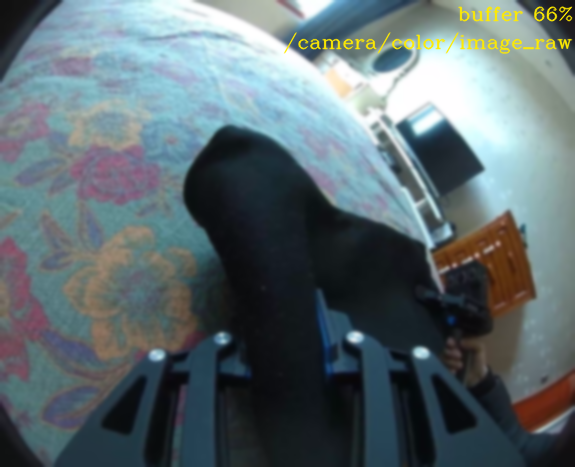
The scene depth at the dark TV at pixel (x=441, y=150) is 129 centimeters.
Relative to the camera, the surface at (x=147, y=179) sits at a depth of 10 centimeters.
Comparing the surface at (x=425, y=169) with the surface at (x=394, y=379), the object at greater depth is the surface at (x=425, y=169).
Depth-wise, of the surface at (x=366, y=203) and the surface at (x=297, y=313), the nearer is the surface at (x=297, y=313).
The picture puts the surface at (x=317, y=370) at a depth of 7 centimeters.
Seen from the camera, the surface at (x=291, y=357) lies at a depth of 7 centimeters.
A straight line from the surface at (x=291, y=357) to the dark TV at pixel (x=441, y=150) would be 185 centimeters long.
